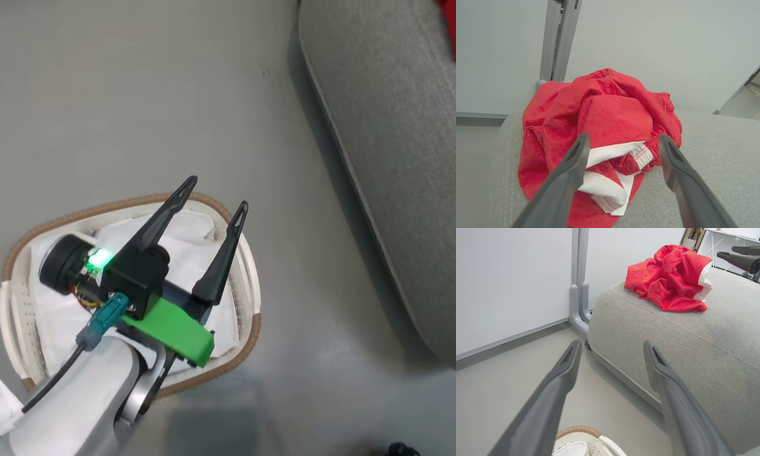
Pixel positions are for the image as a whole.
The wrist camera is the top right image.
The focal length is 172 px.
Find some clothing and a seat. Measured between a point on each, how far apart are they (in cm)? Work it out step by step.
Clothing: pixel (604, 118), depth ≈ 15.5 cm
Seat: pixel (743, 181), depth ≈ 33.4 cm
Difference across the image ≈ 28.7 cm
Depth difference = 33.4 - 15.5 = 17.9 cm
Total distance = √(difference across the image² + depth difference²) = √(28.7² + 17.9²) = 33.8 cm
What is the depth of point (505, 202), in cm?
20.0
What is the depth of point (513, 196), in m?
0.202
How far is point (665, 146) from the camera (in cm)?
9.5
